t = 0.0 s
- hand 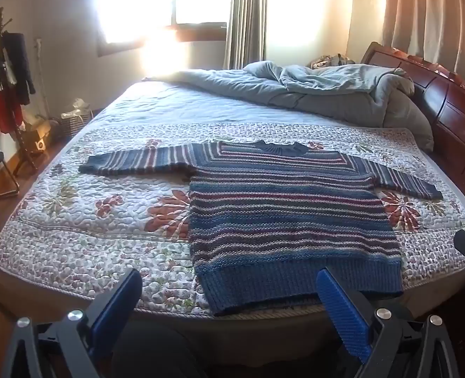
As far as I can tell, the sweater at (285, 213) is 47 centimetres from the camera.
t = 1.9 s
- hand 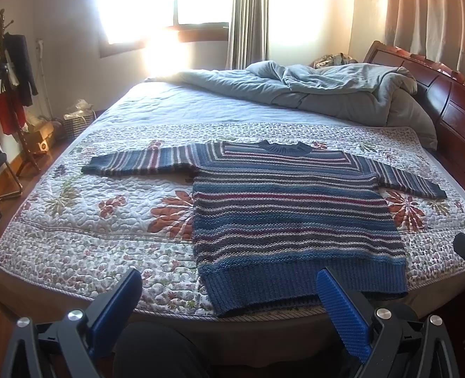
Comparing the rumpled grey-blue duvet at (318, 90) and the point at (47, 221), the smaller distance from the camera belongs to the point at (47, 221).
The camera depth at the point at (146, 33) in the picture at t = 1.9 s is 165 centimetres.
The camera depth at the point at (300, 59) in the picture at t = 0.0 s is 189 centimetres.
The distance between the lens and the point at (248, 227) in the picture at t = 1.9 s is 43 centimetres.
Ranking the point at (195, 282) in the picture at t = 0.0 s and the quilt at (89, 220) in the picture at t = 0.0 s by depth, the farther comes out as the quilt at (89, 220) in the picture at t = 0.0 s.
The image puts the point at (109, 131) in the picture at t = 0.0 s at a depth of 82 centimetres.
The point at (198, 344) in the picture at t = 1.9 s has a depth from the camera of 33 centimetres.
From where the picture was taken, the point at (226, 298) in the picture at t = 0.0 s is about 32 centimetres away.
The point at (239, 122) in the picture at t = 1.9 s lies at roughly 93 centimetres from the camera.
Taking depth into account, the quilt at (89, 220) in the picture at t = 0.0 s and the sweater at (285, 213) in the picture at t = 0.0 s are 46 centimetres apart.
